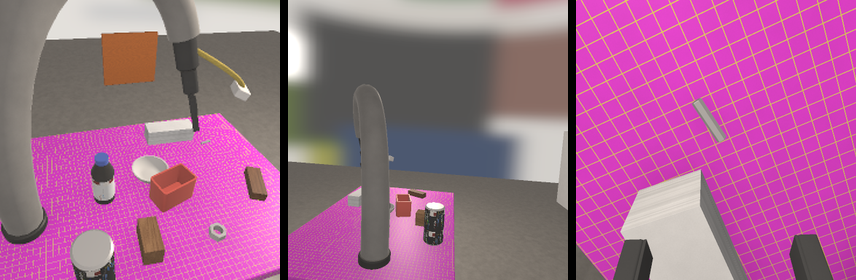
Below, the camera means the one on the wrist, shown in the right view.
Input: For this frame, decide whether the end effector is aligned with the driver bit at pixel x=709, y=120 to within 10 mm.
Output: nope
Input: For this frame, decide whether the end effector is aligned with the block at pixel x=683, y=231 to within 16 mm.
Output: nope
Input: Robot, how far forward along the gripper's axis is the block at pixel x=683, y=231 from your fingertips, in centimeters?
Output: roughly 2.2 cm
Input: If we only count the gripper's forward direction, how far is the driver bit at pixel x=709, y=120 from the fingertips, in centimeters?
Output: roughly 7.8 cm
